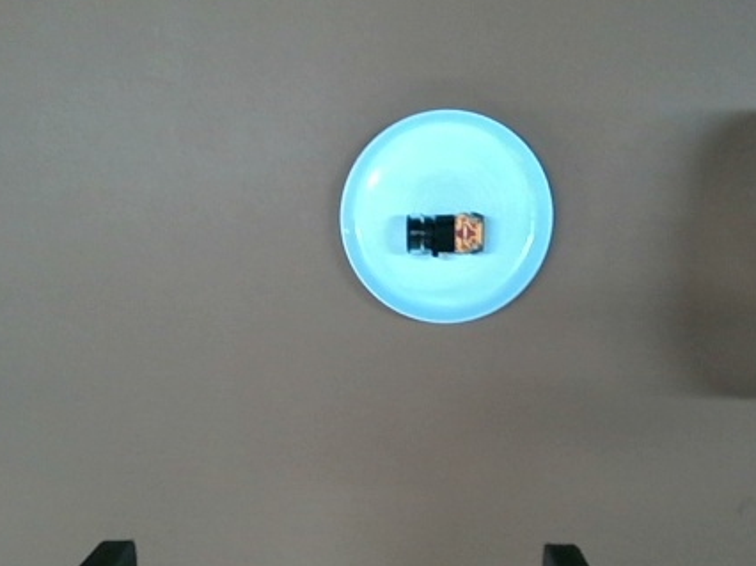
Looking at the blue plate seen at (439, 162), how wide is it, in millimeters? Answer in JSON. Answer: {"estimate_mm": 186}
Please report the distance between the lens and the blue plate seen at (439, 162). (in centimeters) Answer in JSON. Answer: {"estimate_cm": 60.7}
